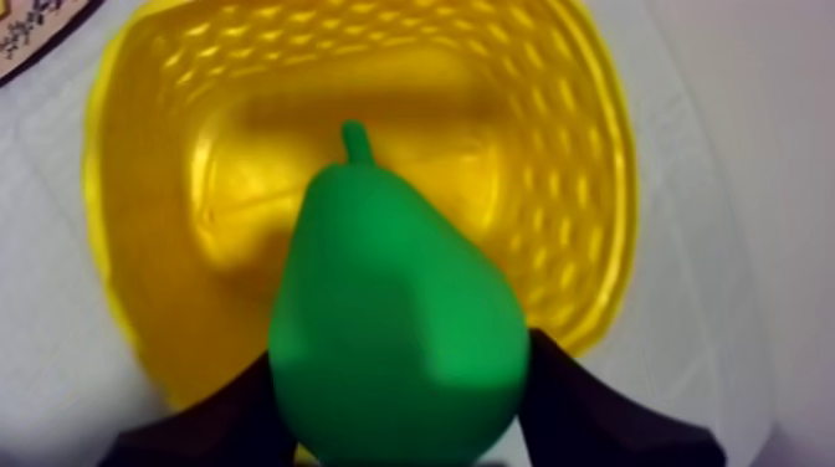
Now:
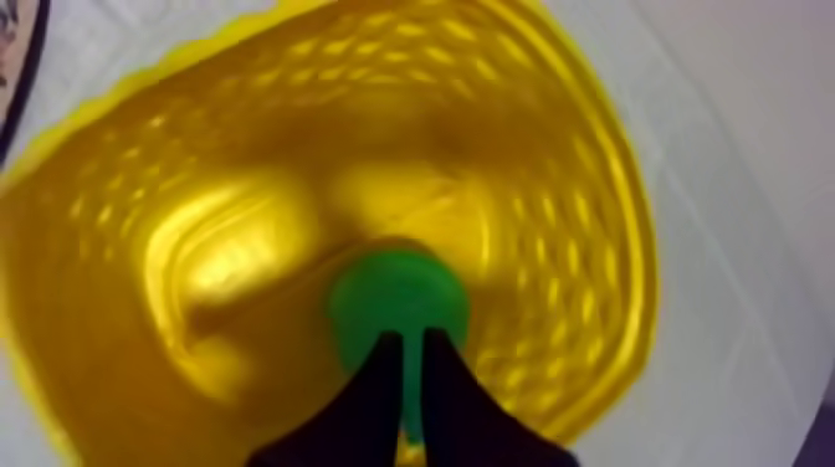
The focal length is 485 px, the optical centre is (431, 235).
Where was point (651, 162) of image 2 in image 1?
[650, 174]
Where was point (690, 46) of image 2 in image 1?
[712, 88]
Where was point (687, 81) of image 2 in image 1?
[701, 117]
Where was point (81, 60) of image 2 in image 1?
out of view
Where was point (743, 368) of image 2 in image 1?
[686, 390]
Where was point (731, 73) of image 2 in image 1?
[742, 123]
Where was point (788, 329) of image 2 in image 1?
[735, 371]
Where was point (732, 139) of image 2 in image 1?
[728, 181]
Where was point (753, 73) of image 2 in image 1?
[762, 128]
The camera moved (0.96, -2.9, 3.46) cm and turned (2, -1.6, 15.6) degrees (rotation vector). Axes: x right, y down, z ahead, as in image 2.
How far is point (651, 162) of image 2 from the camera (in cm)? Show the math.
Match in image 1: (650, 174)
Lens distortion: too large to triangulate
Estimated depth ~ 29.8 cm
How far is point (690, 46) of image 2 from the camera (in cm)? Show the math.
Match in image 1: (712, 88)
Lens distortion: too large to triangulate
Estimated depth ~ 30.8 cm
